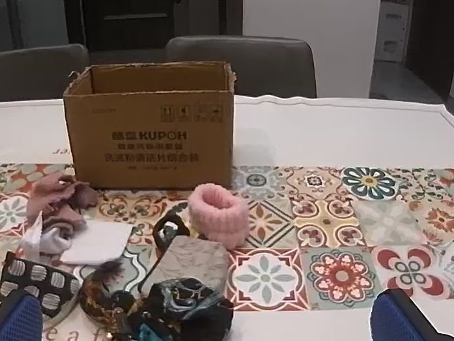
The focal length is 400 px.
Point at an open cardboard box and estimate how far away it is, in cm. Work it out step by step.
Location: (148, 125)
Endpoints: (67, 130), (233, 123)
Apparent size = √((233 - 67)² + (130 - 123)²) = 166 px
Real size ≈ 23.0 cm
Depth = focal length · real size / apparent size = 400 · 23.0 / 166 = 55.4 cm
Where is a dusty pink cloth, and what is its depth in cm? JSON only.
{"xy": [60, 195], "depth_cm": 53.0}
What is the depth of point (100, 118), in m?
0.527
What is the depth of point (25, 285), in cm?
36.4
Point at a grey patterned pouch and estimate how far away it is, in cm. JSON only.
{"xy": [191, 261], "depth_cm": 45.2}
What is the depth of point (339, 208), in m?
0.548
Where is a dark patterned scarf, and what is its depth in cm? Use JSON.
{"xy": [157, 332], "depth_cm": 34.9}
